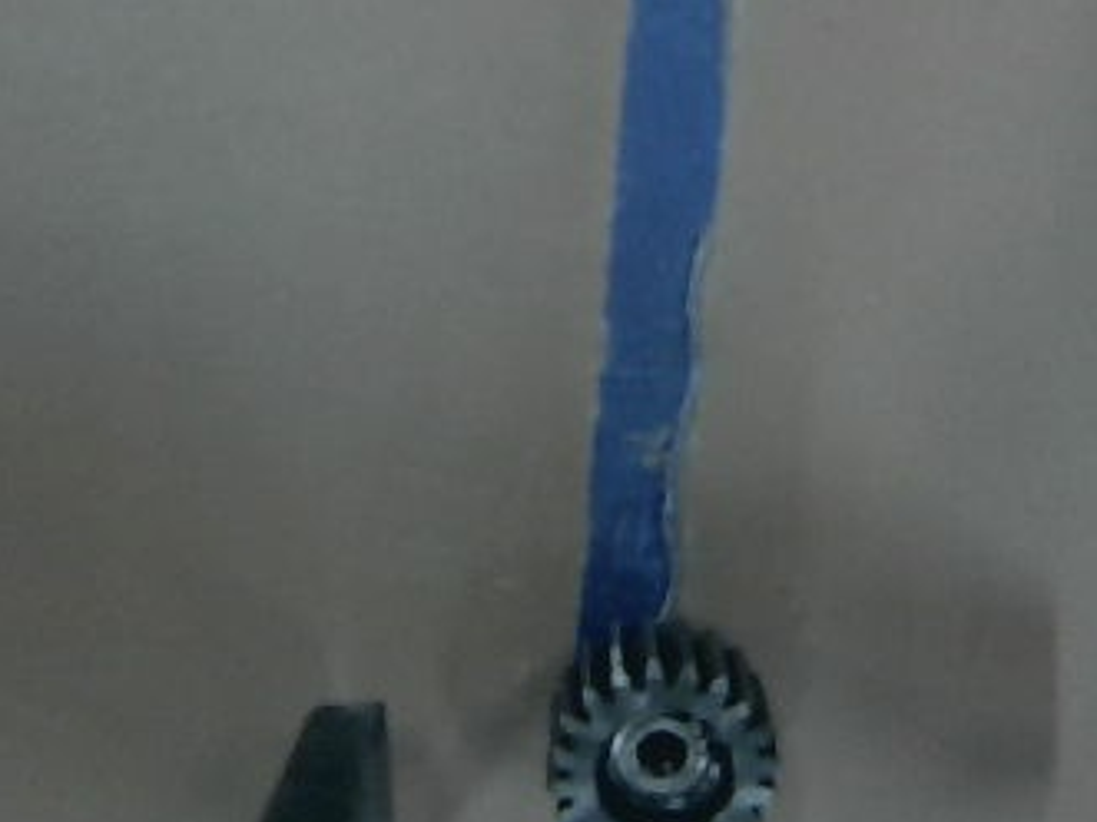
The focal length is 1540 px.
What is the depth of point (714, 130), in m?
0.15
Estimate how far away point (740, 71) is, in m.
0.15
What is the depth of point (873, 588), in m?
0.15
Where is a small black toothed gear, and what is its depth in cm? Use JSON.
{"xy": [661, 763], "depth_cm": 14.9}
